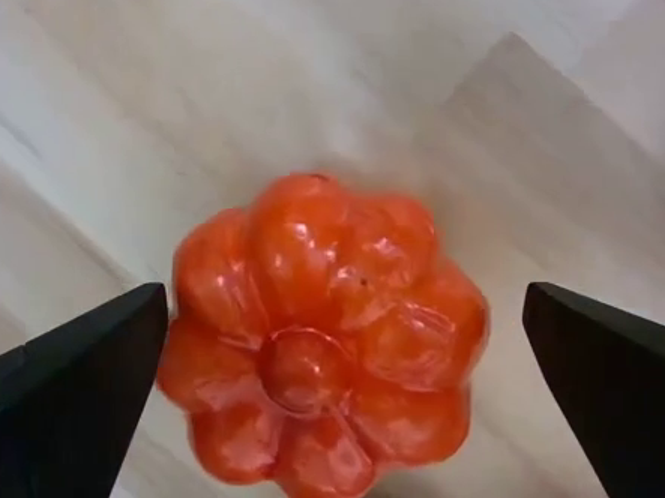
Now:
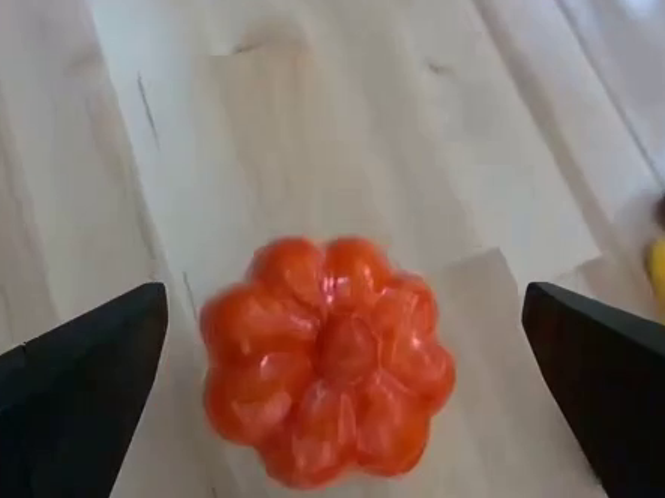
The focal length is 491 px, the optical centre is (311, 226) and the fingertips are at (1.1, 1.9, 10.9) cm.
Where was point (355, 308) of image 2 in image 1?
[290, 321]
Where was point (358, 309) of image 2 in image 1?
[295, 321]
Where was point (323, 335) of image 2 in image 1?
[270, 368]
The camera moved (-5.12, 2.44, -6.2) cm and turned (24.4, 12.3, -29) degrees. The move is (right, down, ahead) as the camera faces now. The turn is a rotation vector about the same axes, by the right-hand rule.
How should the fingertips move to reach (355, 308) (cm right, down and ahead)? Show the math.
Match in image 1: (290, 321)
Lens distortion: small
Without the rotation = (290, 321) rotated by (-24.4, -12.3, 29) degrees = (54, 515)
Shift in x = 54 - 355 = -301 px
Pixels from centre = 54 - 311 = -257 px
Depth = (focal length * move right - pixels from centre * move ahead) / shift = (491 * (-5.12) - (-257) * (-6.2)) / (-301) = (-2513.92 - 1593.4) / (-301) = -4107.32 / (-301) = 13.6 cm
Right of the camera = (x - centre x) * depth / focal length = (355 - 311) * 13.6 / 491 = 1.2 cm
Down from the camera = (y - centre y) * depth / focal length = (308 - 226) * 13.6 / 491 = 2.3 cm
From the fingertips = (right, down, depth) - fingertips = (1.2, 2.3, 13.6) - (1.1, 1.9, 10.9) = (0.1, 0.4, 2.7) cm
Between the fingers? no
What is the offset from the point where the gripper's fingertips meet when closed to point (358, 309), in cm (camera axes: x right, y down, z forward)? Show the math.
Match in image 1: (295, 321)
Lens distortion: small
Without the rotation = (295, 321) rotated by (-24.4, -12.3, 29) degrees = (59, 518)
Shift in x = 59 - 358 = -299 px
Pixels from centre = 59 - 311 = -252 px
Depth = (focal length * move right - pixels from centre * move ahead) / shift = (491 * (-5.12) - (-252) * (-6.2)) / (-299) = (-2513.92 - 1562.4) / (-299) = -4076.32 / (-299) = 13.6 cm
Right of the camera = (x - centre x) * depth / focal length = (358 - 311) * 13.6 / 491 = 1.3 cm
Down from the camera = (y - centre y) * depth / focal length = (309 - 226) * 13.6 / 491 = 2.3 cm
From the fingertips = (right, down, depth) - fingertips = (1.3, 2.3, 13.6) - (1.1, 1.9, 10.9) = (0.2, 0.4, 2.7) cm
Between the fingers? no
